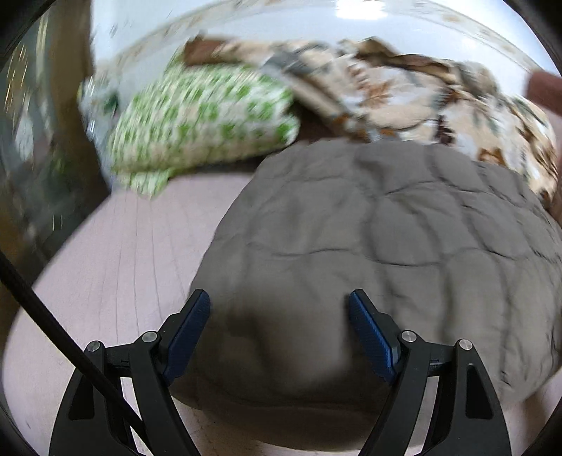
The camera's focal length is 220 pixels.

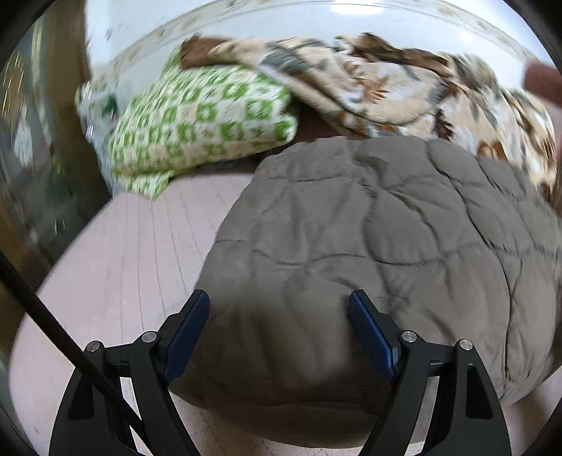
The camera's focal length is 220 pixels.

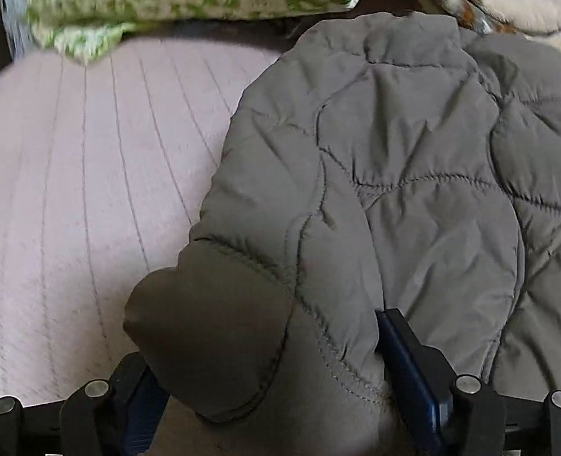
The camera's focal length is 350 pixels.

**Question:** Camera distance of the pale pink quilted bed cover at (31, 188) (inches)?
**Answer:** 9.1 inches

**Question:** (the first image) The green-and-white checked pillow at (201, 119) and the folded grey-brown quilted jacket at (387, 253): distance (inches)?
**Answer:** 14.4 inches

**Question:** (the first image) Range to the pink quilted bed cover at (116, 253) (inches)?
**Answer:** 12.1 inches

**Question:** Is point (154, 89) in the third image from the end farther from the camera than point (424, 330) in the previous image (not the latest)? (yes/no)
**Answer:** Yes

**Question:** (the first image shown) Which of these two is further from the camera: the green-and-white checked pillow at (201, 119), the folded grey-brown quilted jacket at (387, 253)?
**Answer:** The green-and-white checked pillow

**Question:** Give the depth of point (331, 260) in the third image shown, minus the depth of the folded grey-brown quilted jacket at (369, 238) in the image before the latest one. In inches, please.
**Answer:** -1.6 inches

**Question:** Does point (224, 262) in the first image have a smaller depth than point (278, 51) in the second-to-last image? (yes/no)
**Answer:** Yes

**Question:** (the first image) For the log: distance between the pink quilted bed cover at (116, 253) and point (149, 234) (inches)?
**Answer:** 3.0 inches

